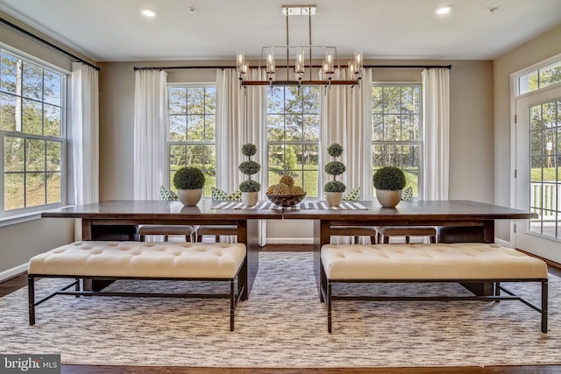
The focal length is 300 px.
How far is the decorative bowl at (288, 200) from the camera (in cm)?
255.5
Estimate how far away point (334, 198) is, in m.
2.744
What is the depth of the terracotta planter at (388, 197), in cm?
265.6
